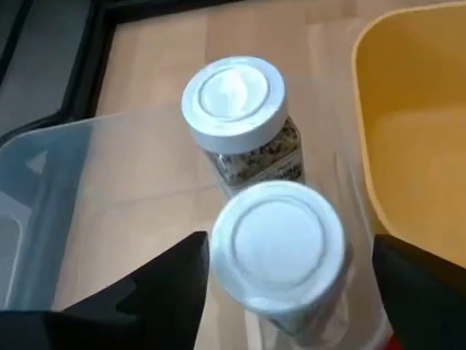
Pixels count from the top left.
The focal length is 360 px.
Query: Edge to edge, how wide is the white lid @ (x=234, y=97)? Tell me briefly.
Result: About 1.8 inches across.
Query: Find the depth of the white lid @ (x=234, y=97). Tell me briefly.
Result: Roughly 6.1 inches from the viewpoint.
